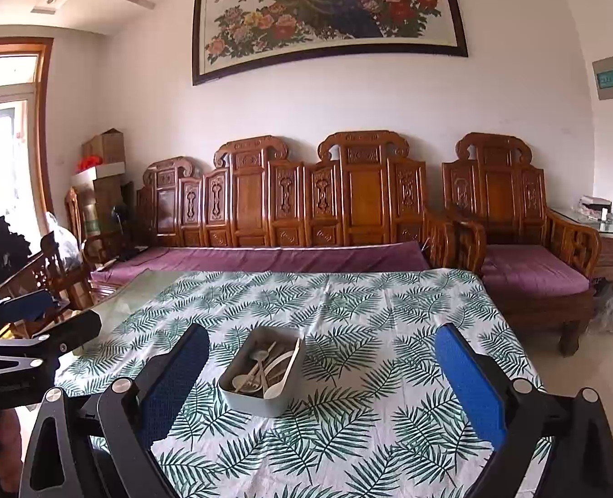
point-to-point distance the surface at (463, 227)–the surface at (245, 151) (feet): 4
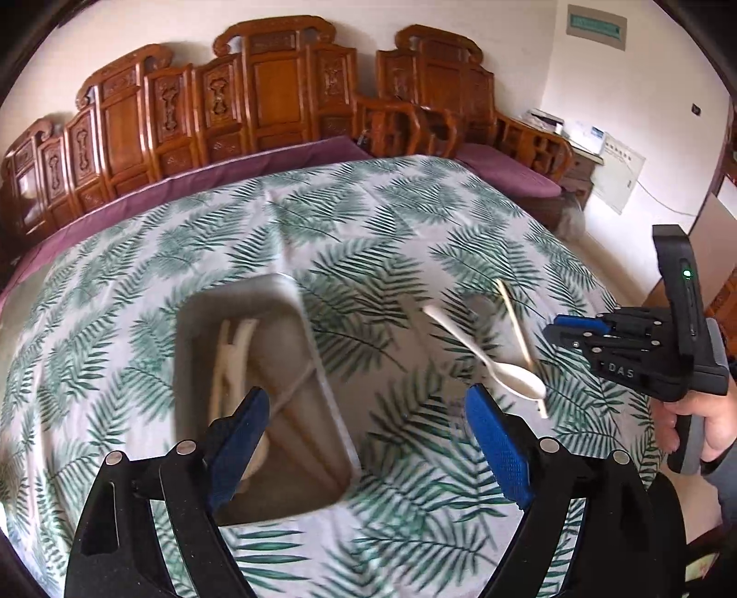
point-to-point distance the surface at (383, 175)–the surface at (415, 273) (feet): 1
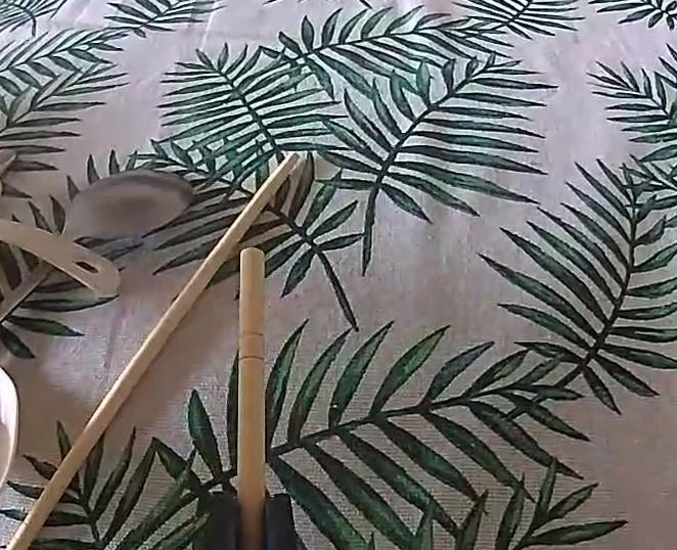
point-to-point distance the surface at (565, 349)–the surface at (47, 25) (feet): 1
